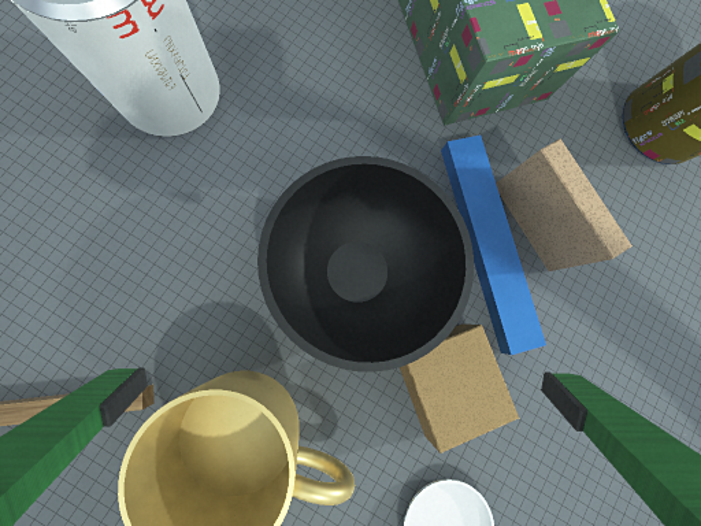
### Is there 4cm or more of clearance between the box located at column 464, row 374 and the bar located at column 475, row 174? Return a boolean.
False

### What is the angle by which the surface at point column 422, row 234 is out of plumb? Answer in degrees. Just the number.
35

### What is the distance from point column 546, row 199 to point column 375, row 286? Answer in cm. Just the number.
13

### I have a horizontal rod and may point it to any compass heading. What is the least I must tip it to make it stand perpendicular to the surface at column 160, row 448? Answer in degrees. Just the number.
1

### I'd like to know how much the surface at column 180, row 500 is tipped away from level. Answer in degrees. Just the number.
89

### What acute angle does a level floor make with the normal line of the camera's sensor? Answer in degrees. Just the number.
80

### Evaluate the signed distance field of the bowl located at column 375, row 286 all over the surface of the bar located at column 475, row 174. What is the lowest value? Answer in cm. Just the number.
4

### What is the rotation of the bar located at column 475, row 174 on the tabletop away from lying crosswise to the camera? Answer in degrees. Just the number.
76

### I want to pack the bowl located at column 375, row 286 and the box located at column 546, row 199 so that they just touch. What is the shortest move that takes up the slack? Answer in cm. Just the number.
7

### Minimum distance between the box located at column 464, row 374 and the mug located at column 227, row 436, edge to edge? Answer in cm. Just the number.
5

